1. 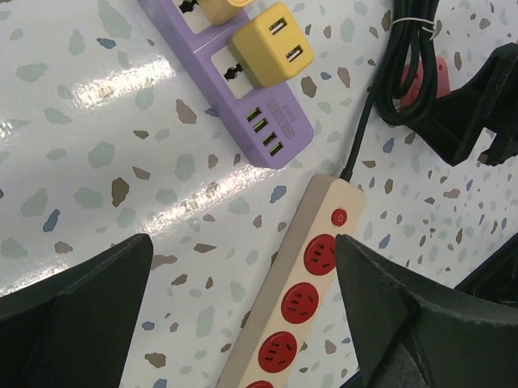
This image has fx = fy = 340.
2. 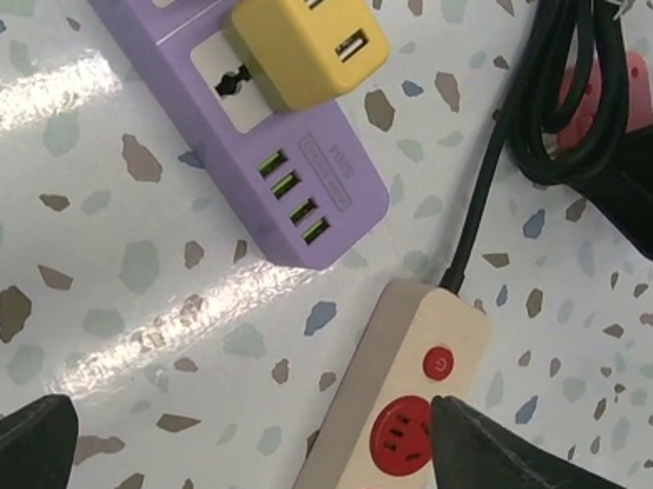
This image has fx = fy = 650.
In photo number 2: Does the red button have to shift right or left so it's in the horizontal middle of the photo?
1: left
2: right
1

